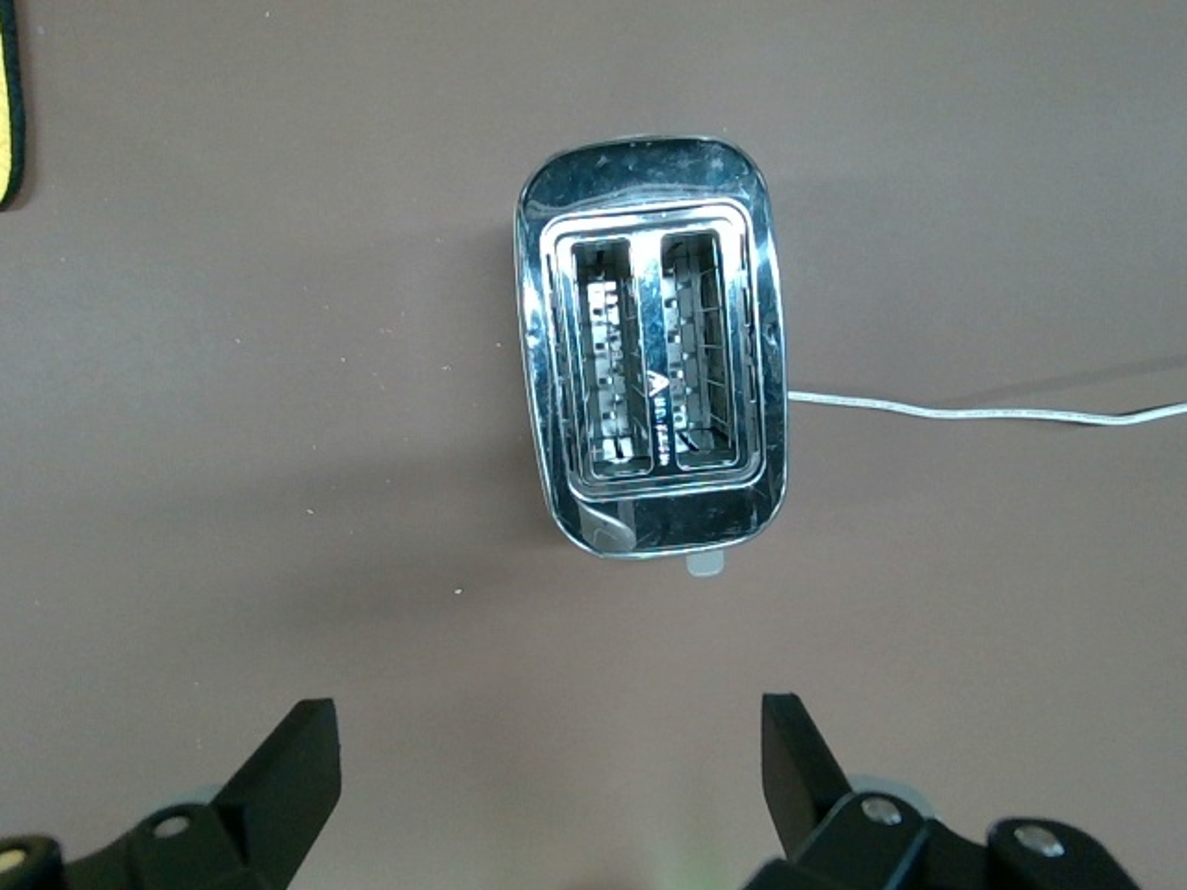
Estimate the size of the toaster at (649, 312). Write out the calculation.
Real size ≈ 24.7 cm
Edges: (634, 140), (671, 554)
Size in pixels = √((671 - 634)² + (554 - 140)²) = 416 px
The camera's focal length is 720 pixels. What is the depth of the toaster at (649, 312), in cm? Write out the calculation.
Distance = focal length × real size / size in pixels = 720 × 24.7 / 416 = 42.8 cm
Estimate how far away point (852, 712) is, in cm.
65.8
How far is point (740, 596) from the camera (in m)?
0.639
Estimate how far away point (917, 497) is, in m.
0.626
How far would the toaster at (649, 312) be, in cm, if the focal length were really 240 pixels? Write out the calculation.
Distance = focal length × real size / size in pixels = 240 × 24.7 / 416 = 14.2 cm
